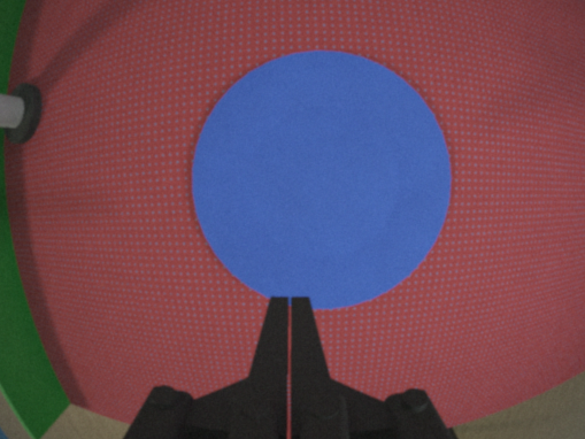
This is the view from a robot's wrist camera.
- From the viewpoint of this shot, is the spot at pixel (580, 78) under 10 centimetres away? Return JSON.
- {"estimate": false}
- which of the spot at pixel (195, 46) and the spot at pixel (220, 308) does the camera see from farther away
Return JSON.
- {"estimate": "spot at pixel (220, 308)"}
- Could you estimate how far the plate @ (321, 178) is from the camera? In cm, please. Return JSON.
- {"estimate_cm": 27.7}
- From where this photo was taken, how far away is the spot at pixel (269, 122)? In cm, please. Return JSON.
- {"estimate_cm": 26.8}
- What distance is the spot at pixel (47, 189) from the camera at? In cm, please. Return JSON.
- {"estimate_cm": 29.3}
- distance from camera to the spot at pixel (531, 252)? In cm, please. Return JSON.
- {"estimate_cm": 28.7}
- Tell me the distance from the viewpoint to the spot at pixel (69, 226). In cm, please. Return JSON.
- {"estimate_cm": 30.1}
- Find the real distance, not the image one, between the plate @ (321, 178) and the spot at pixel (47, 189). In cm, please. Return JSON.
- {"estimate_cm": 36.7}
